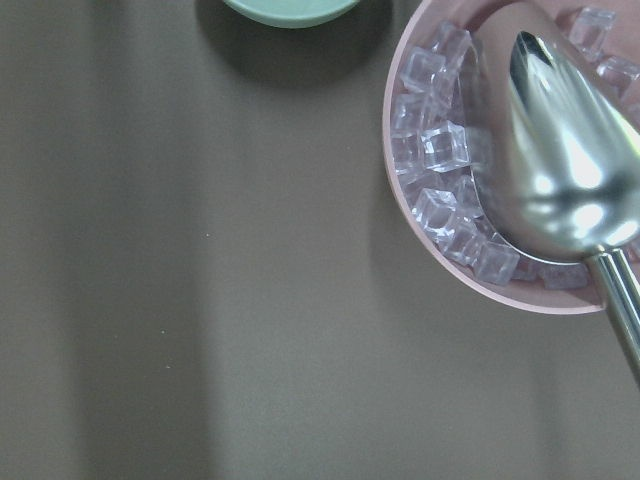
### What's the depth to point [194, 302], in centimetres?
32 centimetres

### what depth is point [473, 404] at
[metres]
0.34 metres

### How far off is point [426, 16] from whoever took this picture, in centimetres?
24 centimetres

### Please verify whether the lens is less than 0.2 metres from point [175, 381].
no

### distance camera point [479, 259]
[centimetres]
27 centimetres

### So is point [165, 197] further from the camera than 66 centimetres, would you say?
no

